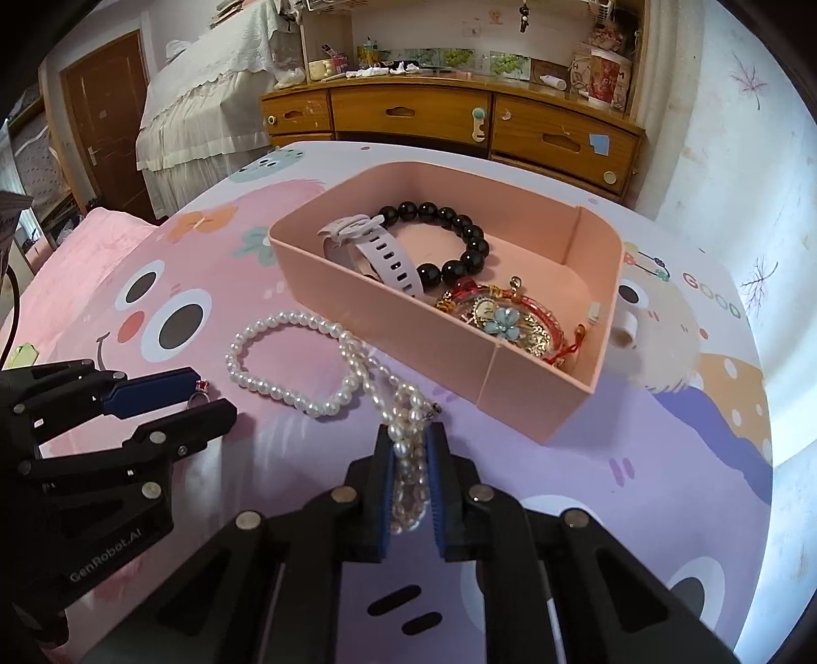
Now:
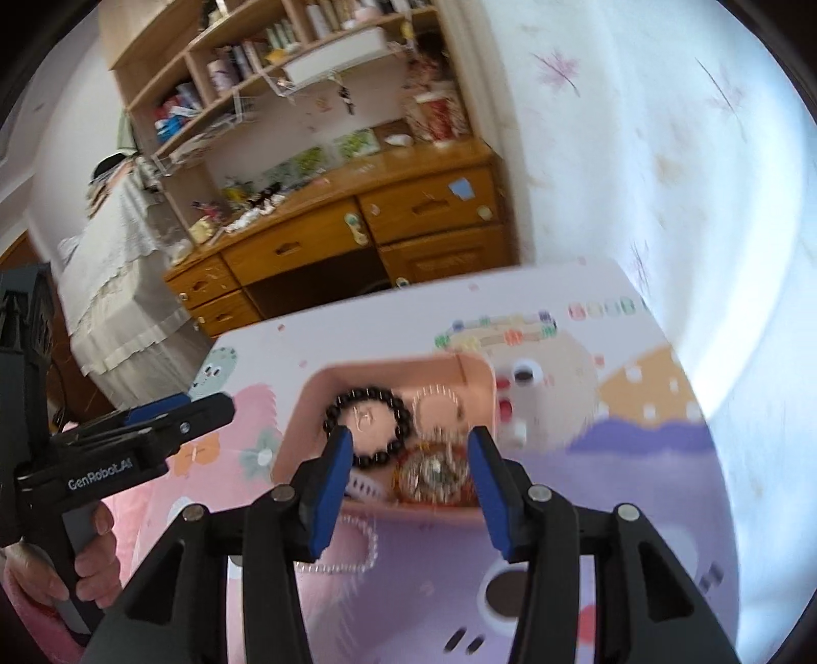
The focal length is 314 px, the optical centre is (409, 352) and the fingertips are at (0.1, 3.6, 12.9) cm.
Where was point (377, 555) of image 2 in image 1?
[352, 399]
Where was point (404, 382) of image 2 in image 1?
[491, 225]
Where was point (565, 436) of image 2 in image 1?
[660, 378]
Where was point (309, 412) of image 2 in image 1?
[362, 196]
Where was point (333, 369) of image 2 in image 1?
[414, 164]
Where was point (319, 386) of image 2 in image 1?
[387, 178]
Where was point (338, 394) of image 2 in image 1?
[405, 200]
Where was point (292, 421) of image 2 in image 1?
[339, 188]
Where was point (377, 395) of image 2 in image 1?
[453, 219]
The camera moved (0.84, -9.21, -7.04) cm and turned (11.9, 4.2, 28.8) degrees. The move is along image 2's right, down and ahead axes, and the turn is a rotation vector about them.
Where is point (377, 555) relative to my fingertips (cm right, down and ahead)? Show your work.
Same point in image 1: (352, 399)
Lens distortion: too large to triangulate
Estimated depth ~ 20.2 cm
Right of the camera ~ -2.4 cm
Down from the camera ~ 15.5 cm
Offset = (right, down, depth) - fingertips = (-2.4, 15.5, 20.2) - (0.1, 3.6, 12.9) = (-2.5, 11.9, 7.3) cm
Between the fingers? no
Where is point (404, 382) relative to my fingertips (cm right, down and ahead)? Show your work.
Same point in image 1: (491, 225)
Lens distortion: too large to triangulate
Estimated depth ~ 29.2 cm
Right of the camera = (x - centre x) * depth / focal length = (404 - 409) * 29.2 / 314 = -0.5 cm
Down from the camera = (y - centre y) * depth / focal length = (382 - 352) * 29.2 / 314 = 2.8 cm
Offset = (right, down, depth) - fingertips = (-0.5, 2.8, 29.2) - (0.1, 3.6, 12.9) = (-0.6, -0.8, 16.3) cm
Between the fingers? no
